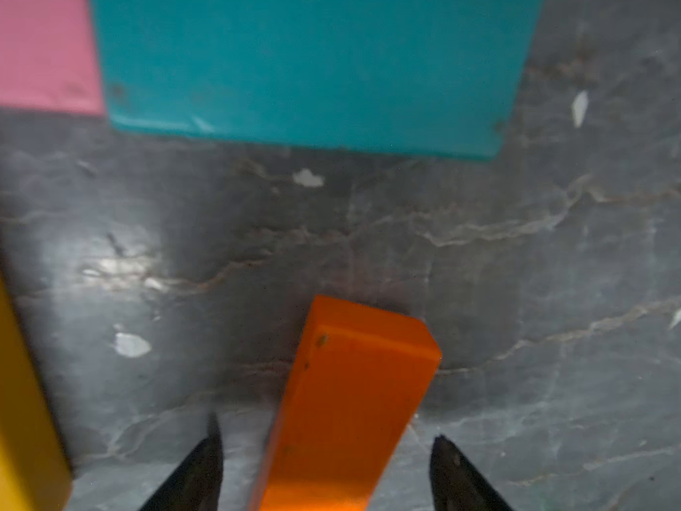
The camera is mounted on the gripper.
Q: Tell me if pixel 255,259 is nearer to the camera than 30mm.
A: No
Q: Need to know if pixel 141,244 is further from the camera than pixel 600,406.
A: No
Q: Need depth of pixel 320,273 from the camera.
A: About 77mm
Q: In this picture, how far from the camera is pixel 268,283?
A: About 76mm
Q: distance camera pixel 389,288
A: About 82mm
Q: In this picture, how far from the camera is pixel 186,421?
A: About 89mm
